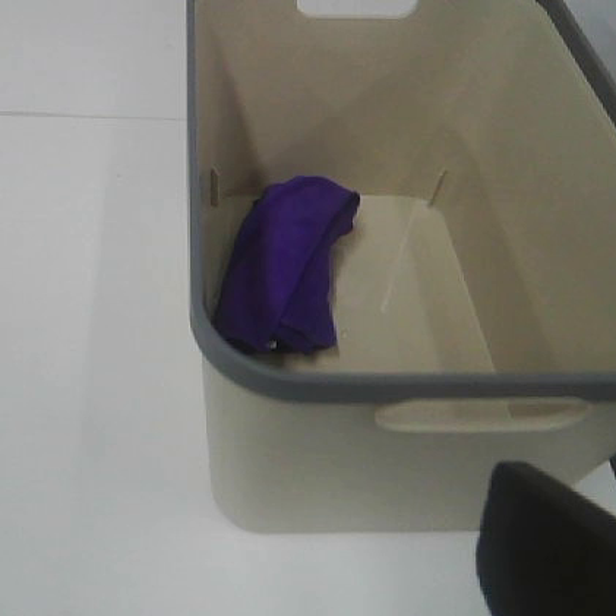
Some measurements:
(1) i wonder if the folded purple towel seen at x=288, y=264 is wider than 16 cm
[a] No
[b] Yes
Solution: a
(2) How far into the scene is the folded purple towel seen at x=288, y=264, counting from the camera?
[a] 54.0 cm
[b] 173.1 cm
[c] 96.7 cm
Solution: a
